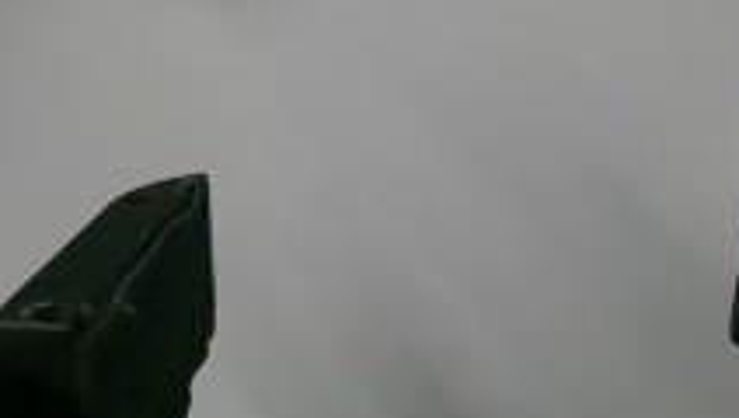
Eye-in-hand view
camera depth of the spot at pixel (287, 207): 20 centimeters
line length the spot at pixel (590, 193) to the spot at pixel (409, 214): 5 centimeters
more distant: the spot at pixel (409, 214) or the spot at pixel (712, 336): the spot at pixel (409, 214)
